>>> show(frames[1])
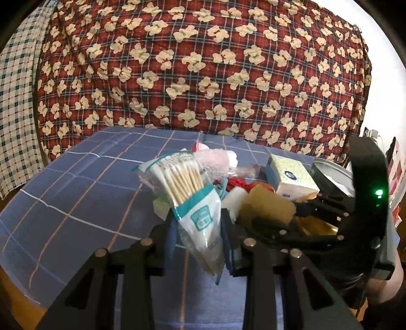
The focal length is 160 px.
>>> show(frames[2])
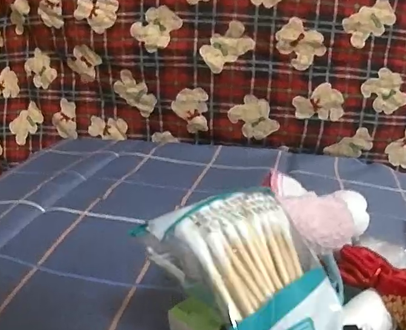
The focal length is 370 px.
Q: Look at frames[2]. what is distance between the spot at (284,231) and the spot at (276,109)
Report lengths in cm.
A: approx 43.3 cm
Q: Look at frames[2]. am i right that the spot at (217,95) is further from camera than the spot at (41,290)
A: Yes.
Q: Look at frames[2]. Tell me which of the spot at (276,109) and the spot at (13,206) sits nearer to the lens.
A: Should be the spot at (13,206).
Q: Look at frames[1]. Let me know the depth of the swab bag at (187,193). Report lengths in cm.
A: That's 11.4 cm.
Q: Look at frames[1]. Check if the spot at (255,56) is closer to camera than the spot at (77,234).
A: No.
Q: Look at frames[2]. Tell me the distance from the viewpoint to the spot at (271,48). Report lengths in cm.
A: It's about 50.6 cm away.
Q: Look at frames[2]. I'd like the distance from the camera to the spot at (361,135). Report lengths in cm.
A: Around 53.3 cm.
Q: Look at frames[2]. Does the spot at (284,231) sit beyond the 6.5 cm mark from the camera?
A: Yes.
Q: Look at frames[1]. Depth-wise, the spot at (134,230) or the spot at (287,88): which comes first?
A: The spot at (134,230) is in front.
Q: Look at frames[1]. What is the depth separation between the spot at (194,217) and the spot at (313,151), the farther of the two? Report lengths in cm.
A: Around 48.4 cm deeper.
